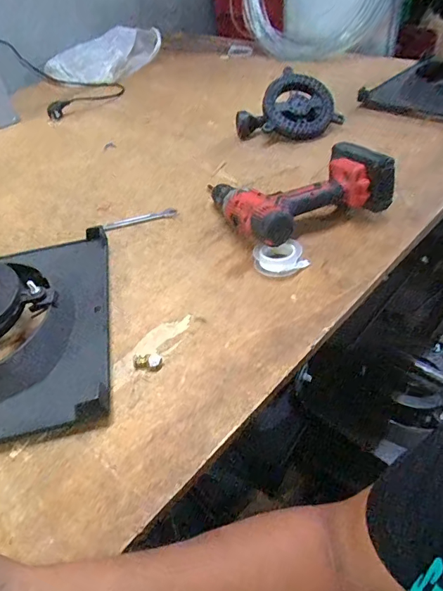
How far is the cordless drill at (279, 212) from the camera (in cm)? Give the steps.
Edges: (224, 219), (394, 162)
True size ≈ 25.5 cm
Size in pixels = √((394 − 224)² + (219 − 162)²) = 179 px
Focal length ≈ 410 px
Depth = focal length × true size ÷ size in pixels = 410 × 25.5 ÷ 179 = 58.4 cm
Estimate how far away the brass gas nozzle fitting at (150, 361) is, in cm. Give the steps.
Edges: (133, 364), (163, 361)
True size ≈ 3.1 cm
Size in pixels = √((163 − 133)² + (364 − 361)²) = 30 px
Depth = focal length × true size ÷ size in pixels = 410 × 3.1 ÷ 30 = 42.4 cm
